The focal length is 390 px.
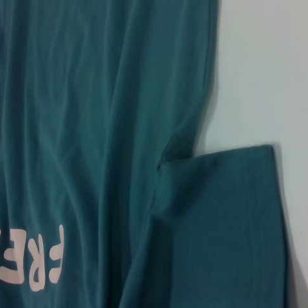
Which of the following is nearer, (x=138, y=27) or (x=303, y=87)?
(x=303, y=87)

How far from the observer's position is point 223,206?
0.790ft

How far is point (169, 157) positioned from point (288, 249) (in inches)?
3.85

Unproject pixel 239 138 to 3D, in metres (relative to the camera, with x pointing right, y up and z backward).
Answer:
(0.054, 0.009, -0.245)

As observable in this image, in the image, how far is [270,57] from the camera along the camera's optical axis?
0.788 feet

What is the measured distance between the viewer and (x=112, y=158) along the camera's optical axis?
0.307 metres

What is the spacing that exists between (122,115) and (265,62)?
0.119 meters

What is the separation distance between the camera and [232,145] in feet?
0.811

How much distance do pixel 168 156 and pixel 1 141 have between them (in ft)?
0.848

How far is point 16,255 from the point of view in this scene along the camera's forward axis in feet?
1.268

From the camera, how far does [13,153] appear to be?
0.421 metres

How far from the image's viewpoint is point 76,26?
390 millimetres

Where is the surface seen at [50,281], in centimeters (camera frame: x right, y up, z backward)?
(-9.0, -11.1, -34.1)

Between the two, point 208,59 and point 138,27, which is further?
point 138,27

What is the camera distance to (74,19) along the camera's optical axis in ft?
1.290

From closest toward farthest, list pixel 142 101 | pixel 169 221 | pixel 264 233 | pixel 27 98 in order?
1. pixel 264 233
2. pixel 169 221
3. pixel 142 101
4. pixel 27 98

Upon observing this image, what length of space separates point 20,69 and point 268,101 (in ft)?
1.017
